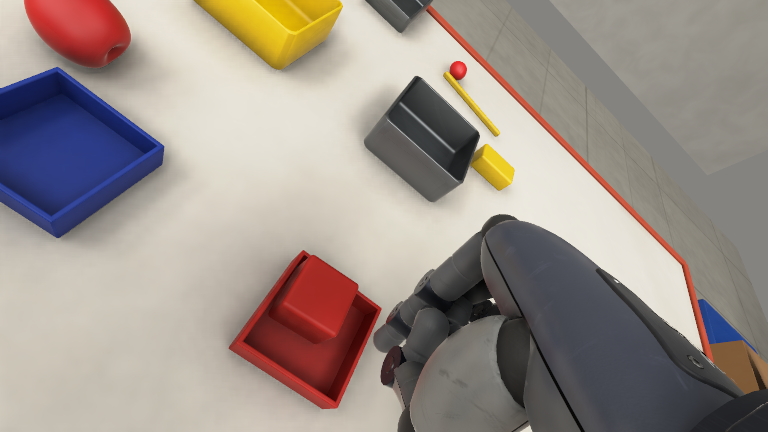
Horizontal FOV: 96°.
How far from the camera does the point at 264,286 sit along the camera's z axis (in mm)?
236

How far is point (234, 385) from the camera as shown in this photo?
202mm

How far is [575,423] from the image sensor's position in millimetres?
67

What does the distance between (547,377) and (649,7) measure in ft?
20.173

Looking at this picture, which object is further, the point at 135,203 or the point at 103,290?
the point at 135,203

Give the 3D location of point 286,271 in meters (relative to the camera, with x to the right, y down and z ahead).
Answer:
(-0.065, 0.037, 0.230)

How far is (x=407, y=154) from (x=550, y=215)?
0.914 feet

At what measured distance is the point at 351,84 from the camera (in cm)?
38.1

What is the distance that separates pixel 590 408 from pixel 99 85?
31.2cm

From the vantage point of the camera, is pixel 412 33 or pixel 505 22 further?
pixel 505 22

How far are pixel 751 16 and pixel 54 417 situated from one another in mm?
6557

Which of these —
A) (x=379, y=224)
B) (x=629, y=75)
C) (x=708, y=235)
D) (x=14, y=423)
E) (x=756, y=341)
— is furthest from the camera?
(x=629, y=75)

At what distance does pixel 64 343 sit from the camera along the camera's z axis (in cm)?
17.1

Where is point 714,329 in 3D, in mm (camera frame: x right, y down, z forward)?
(2108, 724, 2211)

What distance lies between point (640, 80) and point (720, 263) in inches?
109.34

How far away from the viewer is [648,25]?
456.7cm

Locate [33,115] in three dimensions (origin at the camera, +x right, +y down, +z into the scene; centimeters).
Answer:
(-20.6, -5.9, 20.3)

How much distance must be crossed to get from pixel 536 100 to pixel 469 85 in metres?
2.689

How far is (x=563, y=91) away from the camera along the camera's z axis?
3.358 metres

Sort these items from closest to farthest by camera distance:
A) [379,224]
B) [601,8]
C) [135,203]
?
1. [135,203]
2. [379,224]
3. [601,8]

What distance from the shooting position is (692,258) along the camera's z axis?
328.6cm

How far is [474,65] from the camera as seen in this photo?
580 mm

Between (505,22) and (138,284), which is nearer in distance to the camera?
(138,284)
